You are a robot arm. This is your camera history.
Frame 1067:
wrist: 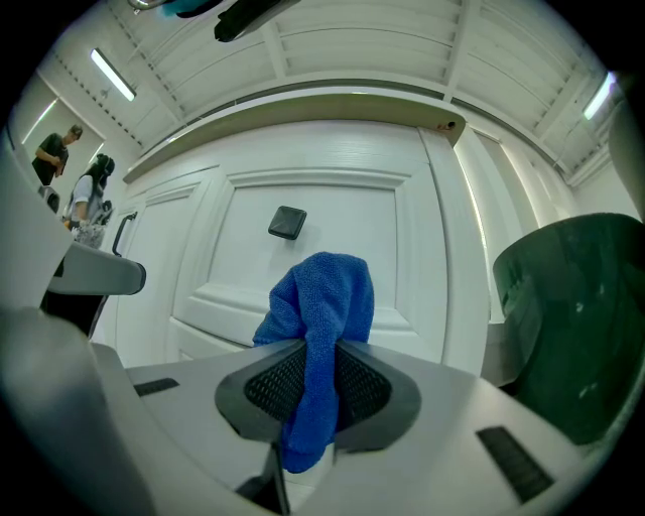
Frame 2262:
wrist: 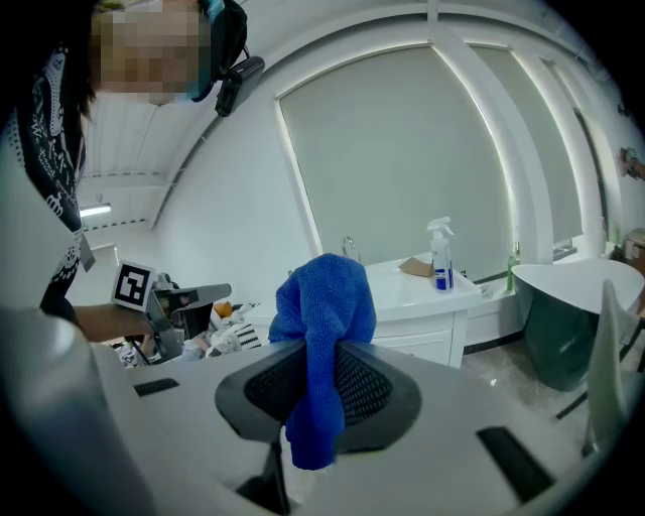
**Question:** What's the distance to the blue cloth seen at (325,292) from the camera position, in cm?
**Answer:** approx. 9.8 centimeters

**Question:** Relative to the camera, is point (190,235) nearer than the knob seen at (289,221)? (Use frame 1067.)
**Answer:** no

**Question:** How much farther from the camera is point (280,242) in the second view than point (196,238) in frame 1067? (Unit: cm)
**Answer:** 99.4 centimeters

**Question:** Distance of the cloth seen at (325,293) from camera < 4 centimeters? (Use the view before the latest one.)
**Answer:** no

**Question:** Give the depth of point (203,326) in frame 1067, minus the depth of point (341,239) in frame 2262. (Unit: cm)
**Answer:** -102.0 centimeters

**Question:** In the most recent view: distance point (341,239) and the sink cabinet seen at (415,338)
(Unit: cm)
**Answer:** approx. 84.4 centimeters

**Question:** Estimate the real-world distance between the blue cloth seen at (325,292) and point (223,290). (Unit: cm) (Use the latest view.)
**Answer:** approx. 21.7 centimeters

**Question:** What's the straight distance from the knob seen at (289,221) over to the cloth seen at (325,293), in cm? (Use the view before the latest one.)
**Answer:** approx. 7.2 centimeters

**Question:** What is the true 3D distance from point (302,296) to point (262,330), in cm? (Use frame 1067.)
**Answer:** approx. 4.5 centimeters

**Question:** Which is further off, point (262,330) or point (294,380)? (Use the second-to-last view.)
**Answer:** point (262,330)

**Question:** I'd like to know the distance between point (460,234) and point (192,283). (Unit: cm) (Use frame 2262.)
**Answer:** approx. 316.2 centimeters

